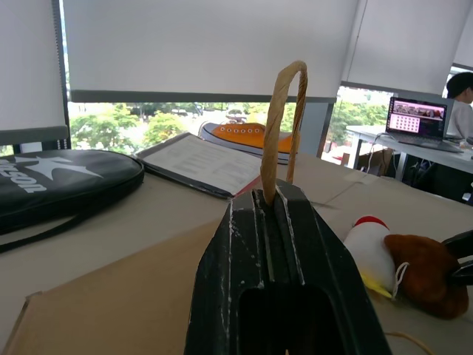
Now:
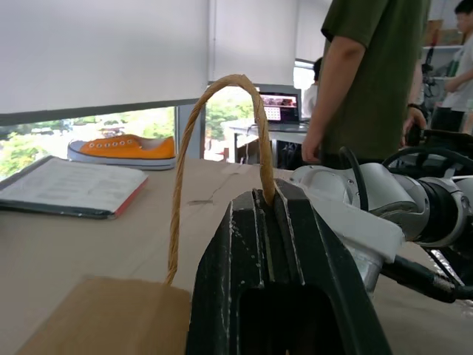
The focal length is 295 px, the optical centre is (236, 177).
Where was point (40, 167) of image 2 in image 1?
[179, 141]
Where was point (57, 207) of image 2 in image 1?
[187, 179]
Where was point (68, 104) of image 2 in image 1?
[209, 89]
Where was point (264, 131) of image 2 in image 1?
moved
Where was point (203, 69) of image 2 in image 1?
[338, 68]
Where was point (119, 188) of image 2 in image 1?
[241, 173]
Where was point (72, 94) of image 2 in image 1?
[213, 80]
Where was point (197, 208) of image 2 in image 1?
hidden
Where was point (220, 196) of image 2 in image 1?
[339, 202]
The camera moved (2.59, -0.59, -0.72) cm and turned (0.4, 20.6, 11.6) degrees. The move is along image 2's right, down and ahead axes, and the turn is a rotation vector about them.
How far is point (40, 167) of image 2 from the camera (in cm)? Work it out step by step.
In image 1: (179, 141)
Lens distortion: small
Without the rotation = (179, 141) rotated by (-0.4, -20.6, -11.6) degrees = (48, 164)
Disparity in x = 48 − 40 = 8 px, too small to triangulate
Depth by eye ≈ 55.8 cm
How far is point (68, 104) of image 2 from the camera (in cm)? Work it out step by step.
In image 1: (209, 89)
Lens distortion: small
Without the rotation = (209, 89) rotated by (-0.4, -20.6, -11.6) degrees = (74, 101)
Disparity in x = 74 − 68 = 6 px, too small to triangulate
Depth by eye ≈ 83.7 cm
